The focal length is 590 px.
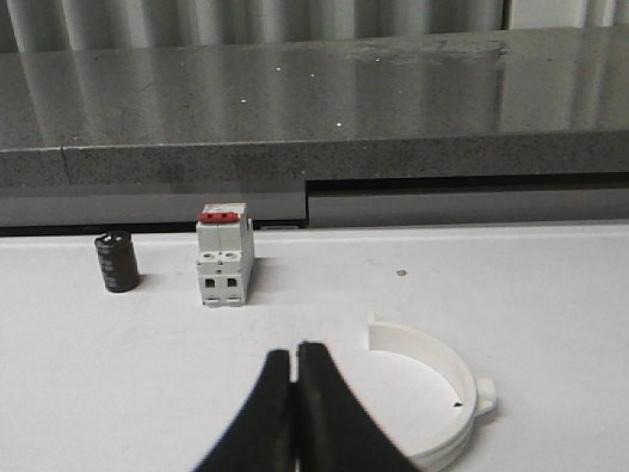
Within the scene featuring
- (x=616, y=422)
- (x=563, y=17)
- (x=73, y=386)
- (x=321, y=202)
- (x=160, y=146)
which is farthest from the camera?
(x=563, y=17)

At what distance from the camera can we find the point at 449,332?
43.6cm

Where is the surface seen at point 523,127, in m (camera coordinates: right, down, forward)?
(0.190, -0.099, 0.547)

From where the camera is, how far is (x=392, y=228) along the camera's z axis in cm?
58.8

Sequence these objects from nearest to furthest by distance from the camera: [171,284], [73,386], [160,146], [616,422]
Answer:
[616,422]
[73,386]
[171,284]
[160,146]

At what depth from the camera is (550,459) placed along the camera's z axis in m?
0.331

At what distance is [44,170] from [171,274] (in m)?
0.163

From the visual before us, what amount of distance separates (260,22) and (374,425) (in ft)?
3.438

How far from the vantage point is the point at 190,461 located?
335mm

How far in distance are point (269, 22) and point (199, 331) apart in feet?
2.420

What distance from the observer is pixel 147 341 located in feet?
1.435

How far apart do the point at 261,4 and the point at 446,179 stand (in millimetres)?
602

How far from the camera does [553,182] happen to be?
22.70 inches

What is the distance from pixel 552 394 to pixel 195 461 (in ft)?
0.727

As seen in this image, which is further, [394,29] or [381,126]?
[394,29]

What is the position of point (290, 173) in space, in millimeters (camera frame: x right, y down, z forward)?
(-23, -59, 554)

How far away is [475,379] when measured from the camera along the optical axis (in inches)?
14.39

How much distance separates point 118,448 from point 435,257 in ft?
1.021

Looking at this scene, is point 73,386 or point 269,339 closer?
point 73,386

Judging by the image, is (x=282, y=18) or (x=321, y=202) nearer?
(x=321, y=202)

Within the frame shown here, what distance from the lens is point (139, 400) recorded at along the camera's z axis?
1.251 feet

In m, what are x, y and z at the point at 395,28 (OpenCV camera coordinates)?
(0.143, -0.368, 1.048)

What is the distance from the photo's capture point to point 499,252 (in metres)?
0.539
